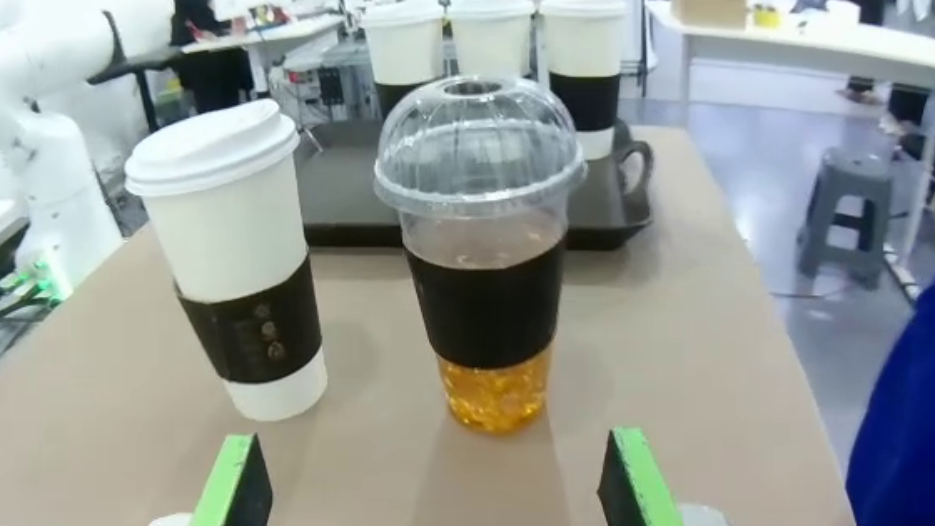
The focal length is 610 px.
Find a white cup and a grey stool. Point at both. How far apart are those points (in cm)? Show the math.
White cup: pixel (493, 24), depth: about 54.7 cm
Grey stool: pixel (849, 174), depth: about 168.0 cm
Offset across the image: about 130.2 cm
Depth offset = 168.0 - 54.7 = 113.3 cm
Distance = sqrt(offset across the image^2 + depth offset^2) = sqrt(130.2^2 + 113.3^2) = 172.6 cm
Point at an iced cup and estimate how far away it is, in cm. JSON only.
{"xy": [481, 162], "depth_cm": 23.1}
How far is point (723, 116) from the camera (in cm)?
342.7
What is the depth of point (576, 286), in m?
0.432
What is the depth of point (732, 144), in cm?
300.6
